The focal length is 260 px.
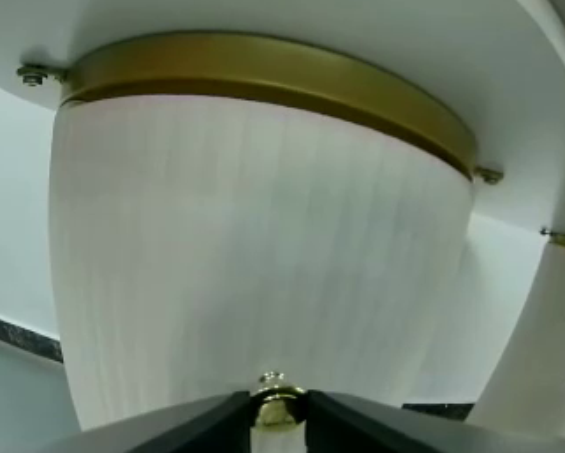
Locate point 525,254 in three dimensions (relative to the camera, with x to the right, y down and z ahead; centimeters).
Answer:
(78.7, 6.7, 68.2)

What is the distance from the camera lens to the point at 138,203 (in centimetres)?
9.3

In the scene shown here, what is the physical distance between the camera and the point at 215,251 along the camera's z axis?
0.314 feet

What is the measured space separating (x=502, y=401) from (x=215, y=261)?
77.0 centimetres

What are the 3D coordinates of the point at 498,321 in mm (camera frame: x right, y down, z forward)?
(735, 299, 712)

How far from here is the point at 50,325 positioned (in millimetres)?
687

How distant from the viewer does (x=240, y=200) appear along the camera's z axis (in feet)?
0.31

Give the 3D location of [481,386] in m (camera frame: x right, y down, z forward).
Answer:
(0.761, 0.581, 0.750)

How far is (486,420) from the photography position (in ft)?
1.53

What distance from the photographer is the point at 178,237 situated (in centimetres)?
9.4

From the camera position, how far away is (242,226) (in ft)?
0.32

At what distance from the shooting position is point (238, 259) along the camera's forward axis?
97 mm

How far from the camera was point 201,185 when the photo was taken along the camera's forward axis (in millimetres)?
93
